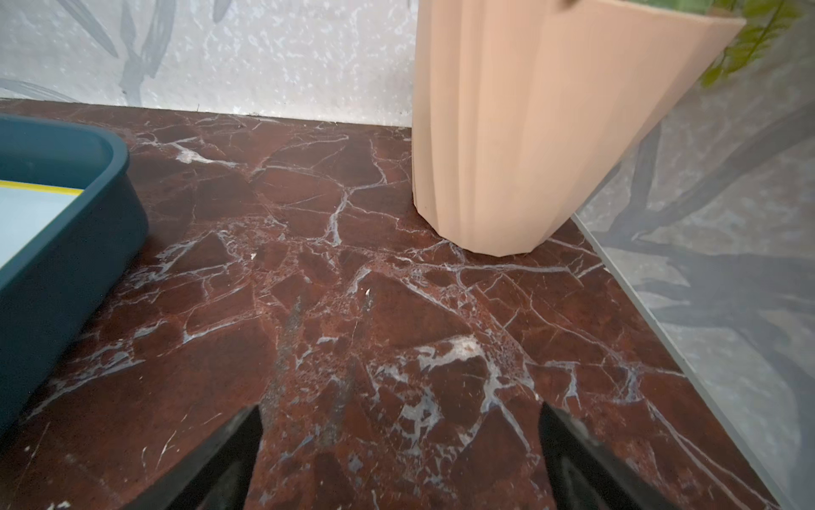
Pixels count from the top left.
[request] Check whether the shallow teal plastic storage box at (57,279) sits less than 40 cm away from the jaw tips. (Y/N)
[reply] Y
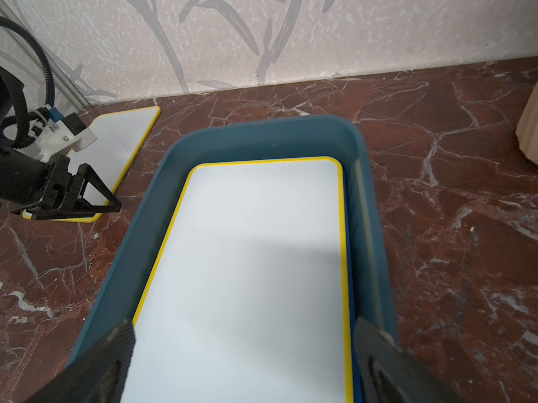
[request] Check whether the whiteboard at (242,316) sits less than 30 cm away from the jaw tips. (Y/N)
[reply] Y
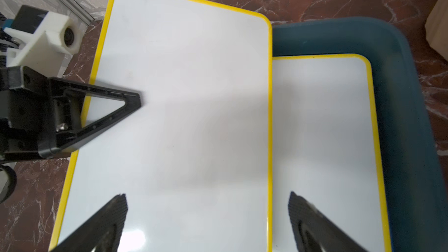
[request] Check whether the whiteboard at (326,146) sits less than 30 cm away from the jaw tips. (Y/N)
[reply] Y
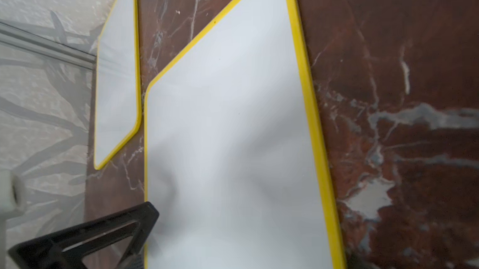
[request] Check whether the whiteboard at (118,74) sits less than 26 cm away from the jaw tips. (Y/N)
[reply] N
